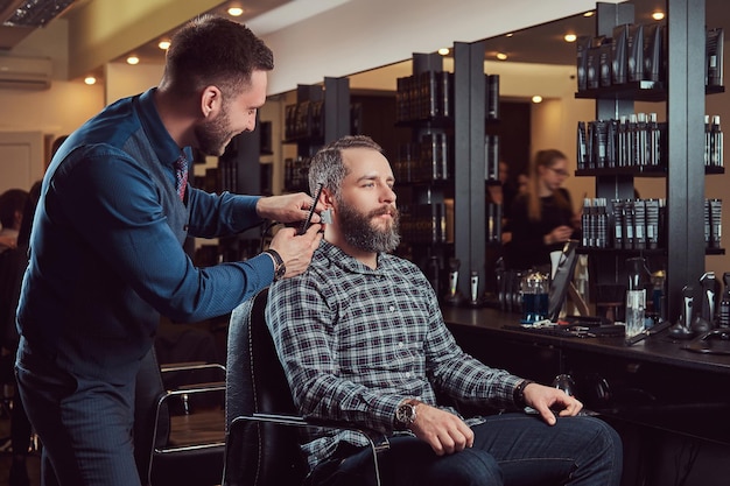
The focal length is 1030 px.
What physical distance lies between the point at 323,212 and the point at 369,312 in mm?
482

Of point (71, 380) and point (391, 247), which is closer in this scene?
point (71, 380)

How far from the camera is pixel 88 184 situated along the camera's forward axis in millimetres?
1926

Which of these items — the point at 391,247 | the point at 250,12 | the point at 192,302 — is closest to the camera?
the point at 192,302

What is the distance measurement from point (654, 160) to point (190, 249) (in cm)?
536

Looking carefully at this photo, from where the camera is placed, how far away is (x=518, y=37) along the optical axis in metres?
5.64

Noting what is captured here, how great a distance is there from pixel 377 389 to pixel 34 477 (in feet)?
10.2

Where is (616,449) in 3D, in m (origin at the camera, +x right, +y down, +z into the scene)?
(0.62, 0.51, 2.55)

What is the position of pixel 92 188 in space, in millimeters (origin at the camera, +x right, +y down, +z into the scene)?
(-509, -103, 1922)

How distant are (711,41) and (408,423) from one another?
8.27 ft

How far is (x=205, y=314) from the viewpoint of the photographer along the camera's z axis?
2021mm

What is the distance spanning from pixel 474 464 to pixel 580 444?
354 millimetres

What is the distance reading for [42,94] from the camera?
459 inches

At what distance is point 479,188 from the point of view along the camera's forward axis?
555 centimetres

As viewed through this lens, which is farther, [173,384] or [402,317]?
[173,384]

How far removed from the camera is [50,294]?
6.68ft

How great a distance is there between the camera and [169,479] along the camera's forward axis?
3.47 meters

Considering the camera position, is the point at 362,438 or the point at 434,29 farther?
the point at 434,29

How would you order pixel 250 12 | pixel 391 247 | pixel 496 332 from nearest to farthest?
1. pixel 391 247
2. pixel 496 332
3. pixel 250 12

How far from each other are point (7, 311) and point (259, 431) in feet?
9.85

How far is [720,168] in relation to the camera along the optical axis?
13.9 ft

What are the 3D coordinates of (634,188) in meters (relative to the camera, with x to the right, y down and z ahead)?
(1.18, -0.24, 4.50)

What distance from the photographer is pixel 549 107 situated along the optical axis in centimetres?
641
